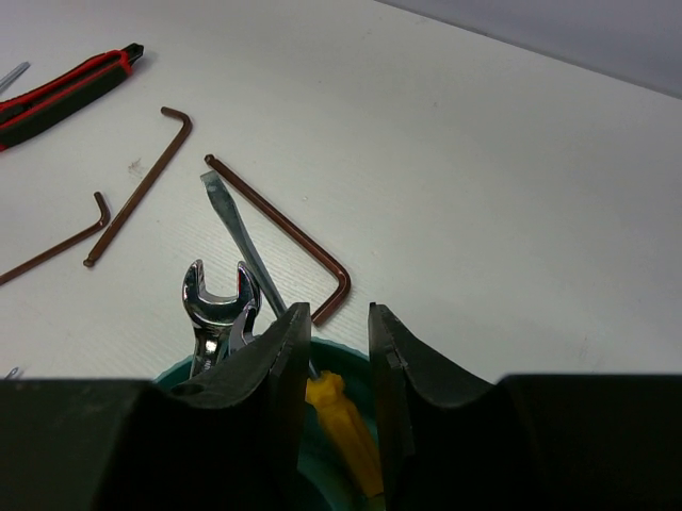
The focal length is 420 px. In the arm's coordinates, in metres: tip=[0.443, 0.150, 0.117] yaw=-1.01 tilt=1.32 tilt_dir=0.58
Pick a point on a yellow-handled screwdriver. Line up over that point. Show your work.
Yellow-handled screwdriver: at (341, 427)
Going straight down, the gripper lands at: (350, 373)
Offset right in the picture ≈ 0.000 m
Offset up in the picture ≈ -0.037 m
Picture right, in the arm's axes = (cos(yaw), sin(yaw)) = (cos(-1.01), sin(-1.01)) = (0.532, -0.847)
Picture up, in the arm's axes = (-sin(yaw), cos(yaw)) = (0.847, 0.532)
Move = offset right × picture right + offset up × picture up = 0.000 × (0.532, -0.847) + (-0.037) × (0.847, 0.532) = (-0.031, -0.020) m
New position = tip + move = (0.443, 0.150) + (-0.031, -0.020) = (0.412, 0.130) m
Distance to move = √((-0.031)² + (-0.020)²) = 0.037 m
Lined up before moving (within 0.02 m)? 0.037 ≥ 0.02, so no
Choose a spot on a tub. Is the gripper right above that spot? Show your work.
Tub: at (338, 352)
Going straight down, the gripper lands at: (350, 373)
Offset right in the picture ≈ -0.001 m
Offset up in the picture ≈ -0.009 m, after correcting for the viewing angle (in raw pixels, the point is above the landing spot)
Picture right, in the arm's axes = (cos(yaw), sin(yaw)) = (cos(-1.01), sin(-1.01)) = (0.532, -0.847)
Picture up, in the arm's axes = (-sin(yaw), cos(yaw)) = (0.847, 0.532)
Move = offset right × picture right + offset up × picture up = -0.001 × (0.532, -0.847) + (-0.009) × (0.847, 0.532) = (-0.008, -0.004) m
New position = tip + move = (0.443, 0.150) + (-0.008, -0.004) = (0.435, 0.146) m
Distance to move = √((-0.008)² + (-0.004)²) = 0.009 m
Lined up (within 0.02 m)? 0.009 < 0.02, so yes
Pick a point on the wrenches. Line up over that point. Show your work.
Wrenches: at (218, 309)
Going straight down, the gripper lands at: (350, 373)
Offset right in the picture ≈ -0.042 m
Offset up in the picture ≈ 0.001 m
Picture right, in the arm's axes = (cos(yaw), sin(yaw)) = (cos(-1.01), sin(-1.01)) = (0.532, -0.847)
Picture up, in the arm's axes = (-sin(yaw), cos(yaw)) = (0.847, 0.532)
Move = offset right × picture right + offset up × picture up = -0.042 × (0.532, -0.847) + 0.001 × (0.847, 0.532) = (-0.021, 0.036) m
New position = tip + move = (0.443, 0.150) + (-0.021, 0.036) = (0.422, 0.186) m
Distance to move = √((-0.021)² + 0.036²) = 0.042 m
Lined up before moving (within 0.02 m)? 0.042 ≥ 0.02, so no
